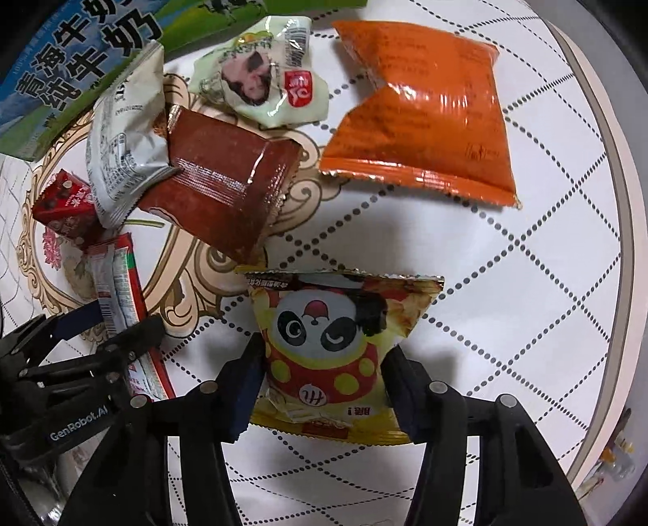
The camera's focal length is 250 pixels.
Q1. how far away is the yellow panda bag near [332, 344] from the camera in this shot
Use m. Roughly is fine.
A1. 0.09 m

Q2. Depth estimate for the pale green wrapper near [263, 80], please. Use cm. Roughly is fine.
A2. 10 cm

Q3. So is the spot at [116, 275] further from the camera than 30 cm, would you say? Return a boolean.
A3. False

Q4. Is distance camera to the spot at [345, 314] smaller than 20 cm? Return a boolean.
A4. True

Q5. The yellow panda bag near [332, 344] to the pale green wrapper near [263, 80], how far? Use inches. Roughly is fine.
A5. 5 in

